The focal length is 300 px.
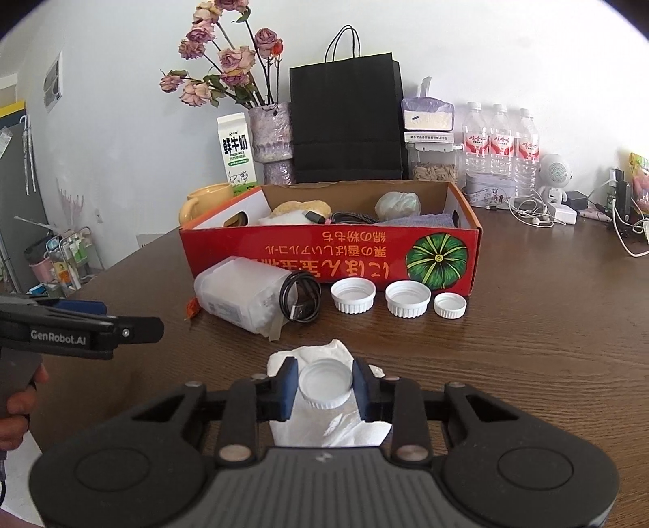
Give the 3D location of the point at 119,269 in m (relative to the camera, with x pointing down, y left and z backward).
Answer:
(-0.043, 0.369, -0.451)

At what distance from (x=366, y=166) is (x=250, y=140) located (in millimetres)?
305

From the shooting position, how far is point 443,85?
0.53 meters

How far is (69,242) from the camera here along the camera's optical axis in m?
1.24

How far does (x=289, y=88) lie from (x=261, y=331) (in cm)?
73.7

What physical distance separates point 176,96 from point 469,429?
115.9 cm

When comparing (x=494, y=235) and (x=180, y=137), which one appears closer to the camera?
(x=494, y=235)

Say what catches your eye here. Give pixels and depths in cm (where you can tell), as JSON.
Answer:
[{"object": "crumpled white tissue", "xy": [325, 423], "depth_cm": 15.0}, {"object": "brown counter", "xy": [527, 366], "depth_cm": 18.8}, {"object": "coiled black cable", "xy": [300, 303]}, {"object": "red cardboard box", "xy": [325, 252], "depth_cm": 28.8}, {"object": "white bottle cap", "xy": [325, 384], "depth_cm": 12.9}, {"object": "tipped-over clear plastic container", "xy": [239, 295]}]

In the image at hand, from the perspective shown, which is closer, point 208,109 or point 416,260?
point 416,260

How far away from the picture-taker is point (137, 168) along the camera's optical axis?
102.2 cm

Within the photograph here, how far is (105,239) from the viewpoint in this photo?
1383 mm

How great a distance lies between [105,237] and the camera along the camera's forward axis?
1.38 m

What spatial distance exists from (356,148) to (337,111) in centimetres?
9.8

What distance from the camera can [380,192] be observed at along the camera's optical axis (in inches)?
17.94

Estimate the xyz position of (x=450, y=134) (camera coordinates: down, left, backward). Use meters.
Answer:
(-0.297, -0.235, -0.473)

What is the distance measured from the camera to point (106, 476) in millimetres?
39

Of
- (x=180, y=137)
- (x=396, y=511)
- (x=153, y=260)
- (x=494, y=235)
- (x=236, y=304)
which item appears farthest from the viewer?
(x=180, y=137)

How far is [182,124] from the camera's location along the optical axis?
84.2 centimetres
